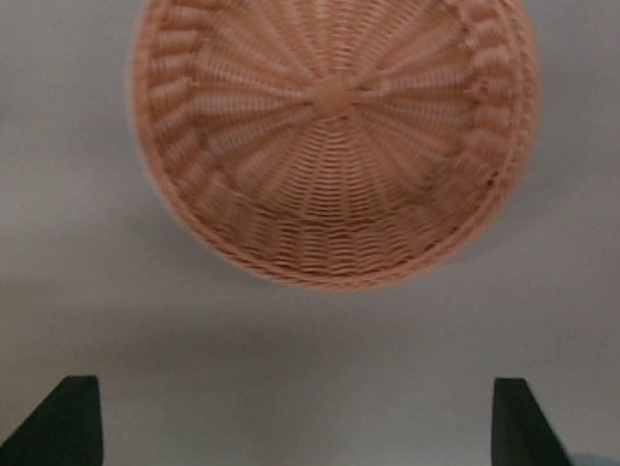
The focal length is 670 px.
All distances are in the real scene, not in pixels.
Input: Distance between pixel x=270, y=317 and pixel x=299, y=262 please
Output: 8.8 cm
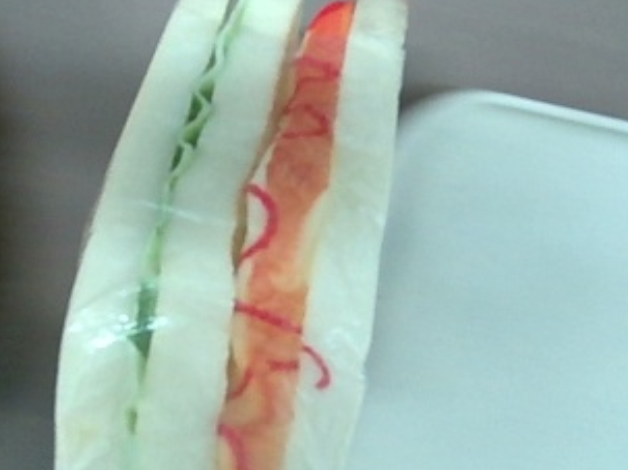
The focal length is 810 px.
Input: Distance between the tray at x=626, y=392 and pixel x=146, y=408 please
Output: 22.6 cm
